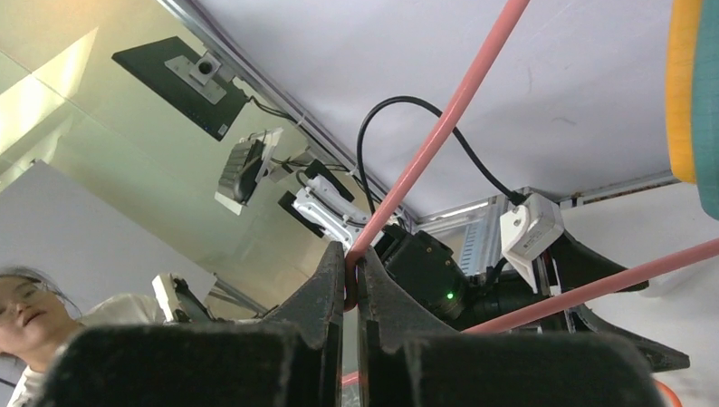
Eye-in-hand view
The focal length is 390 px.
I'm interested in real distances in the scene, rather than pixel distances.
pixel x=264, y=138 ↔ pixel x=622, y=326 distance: 739 millimetres
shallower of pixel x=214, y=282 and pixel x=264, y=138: pixel x=264, y=138
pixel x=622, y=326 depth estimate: 486 millimetres
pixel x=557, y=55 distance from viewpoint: 556 millimetres
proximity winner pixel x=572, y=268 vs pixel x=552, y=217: pixel x=552, y=217
